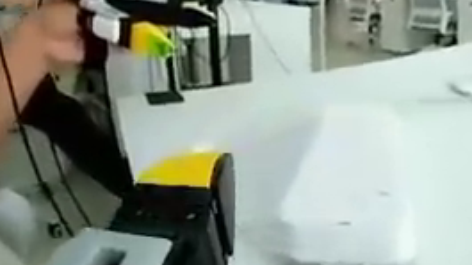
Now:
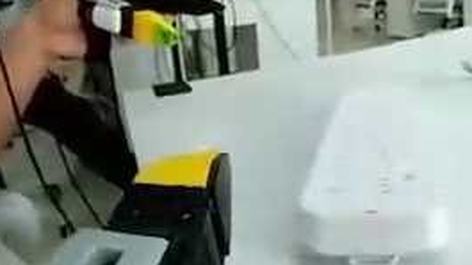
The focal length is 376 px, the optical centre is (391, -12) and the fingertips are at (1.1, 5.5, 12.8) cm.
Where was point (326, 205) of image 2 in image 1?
[308, 215]
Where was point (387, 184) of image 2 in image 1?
[366, 198]
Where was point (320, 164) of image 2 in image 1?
[304, 176]
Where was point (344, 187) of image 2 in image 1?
[327, 199]
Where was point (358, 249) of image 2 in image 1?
[336, 258]
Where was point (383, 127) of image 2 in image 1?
[367, 144]
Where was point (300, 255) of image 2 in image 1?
[282, 261]
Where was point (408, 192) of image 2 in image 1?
[390, 207]
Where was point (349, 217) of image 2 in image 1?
[330, 228]
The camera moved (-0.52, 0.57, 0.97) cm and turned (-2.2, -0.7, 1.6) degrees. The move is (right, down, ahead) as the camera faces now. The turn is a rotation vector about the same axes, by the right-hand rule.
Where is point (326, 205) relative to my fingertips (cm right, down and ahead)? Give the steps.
Match in image 1: (308, 215)
Lens distortion: too large to triangulate
Estimated depth ≈ 15.5 cm
Right of the camera ≈ -3.0 cm
Down from the camera ≈ 10.3 cm
From the fingertips = (right, down, depth) − fingertips = (-3.0, 10.3, 15.5) − (1.1, 5.5, 12.8) = (-4.1, 4.8, 2.7) cm
If I closed now, would that point be between the fingertips? no
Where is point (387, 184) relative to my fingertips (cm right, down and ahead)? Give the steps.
Match in image 1: (366, 198)
Lens distortion: significant, but it mostly cancels in the depth
Without the rotation = (366, 198) rotated by (2.2, 0.7, -1.6) degrees = (377, 180)
Disparity in x = 377 − 387 = -10 px
Pixels from centre = 377 − 391 = -14 px
Depth = (focal length × move right − pixels from centre × move ahead) / disparity = (376 × (-0.52) − (-14) × 0.97) / (-10) = (-195.52 − (-13.58)) / (-10) = -181.94 / (-10) = 18.2 cm
Right of the camera ≈ -0.2 cm
Down from the camera ≈ 10.5 cm
From the fingertips = (right, down, depth) − fingertips = (-0.2, 10.5, 18.2) − (1.1, 5.5, 12.8) = (-1.3, 5.0, 5.4) cm
If I closed now, would that point be between the fingertips? no
